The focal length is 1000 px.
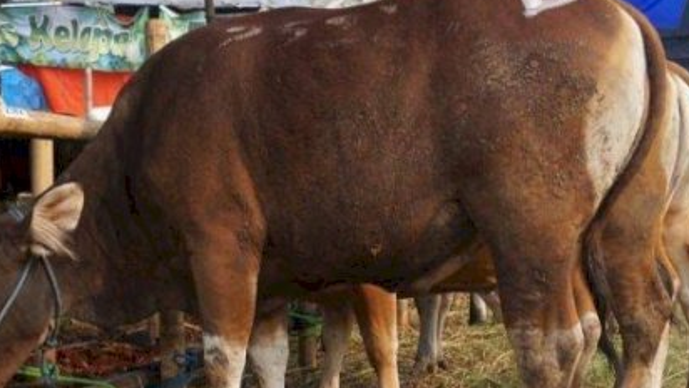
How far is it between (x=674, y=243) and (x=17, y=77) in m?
11.5

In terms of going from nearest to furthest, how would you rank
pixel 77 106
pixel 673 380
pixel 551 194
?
1. pixel 551 194
2. pixel 673 380
3. pixel 77 106

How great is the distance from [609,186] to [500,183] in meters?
0.45

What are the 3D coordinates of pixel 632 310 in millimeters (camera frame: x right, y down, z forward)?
(1362, 549, 4705)

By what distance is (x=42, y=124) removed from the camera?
14.9 feet

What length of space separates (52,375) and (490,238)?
210 centimetres

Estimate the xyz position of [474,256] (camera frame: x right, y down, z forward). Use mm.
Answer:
(513, 248, 3950)

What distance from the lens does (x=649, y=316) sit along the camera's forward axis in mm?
4732

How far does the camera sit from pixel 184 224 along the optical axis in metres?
3.83

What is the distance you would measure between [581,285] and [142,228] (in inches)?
71.6

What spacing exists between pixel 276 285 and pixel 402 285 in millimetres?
531

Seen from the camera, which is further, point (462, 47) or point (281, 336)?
point (281, 336)

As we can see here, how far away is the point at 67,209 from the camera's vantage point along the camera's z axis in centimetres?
400

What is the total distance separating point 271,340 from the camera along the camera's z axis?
4.43m

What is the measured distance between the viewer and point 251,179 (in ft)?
12.4

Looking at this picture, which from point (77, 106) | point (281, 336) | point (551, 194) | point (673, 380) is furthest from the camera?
point (77, 106)

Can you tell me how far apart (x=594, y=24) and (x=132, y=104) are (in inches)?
75.1

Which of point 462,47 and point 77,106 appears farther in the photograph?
point 77,106

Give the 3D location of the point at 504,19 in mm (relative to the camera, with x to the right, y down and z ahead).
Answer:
(569, -622, 3596)

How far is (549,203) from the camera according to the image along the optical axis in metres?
3.42

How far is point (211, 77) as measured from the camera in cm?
392

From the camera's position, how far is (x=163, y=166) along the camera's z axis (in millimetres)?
3868
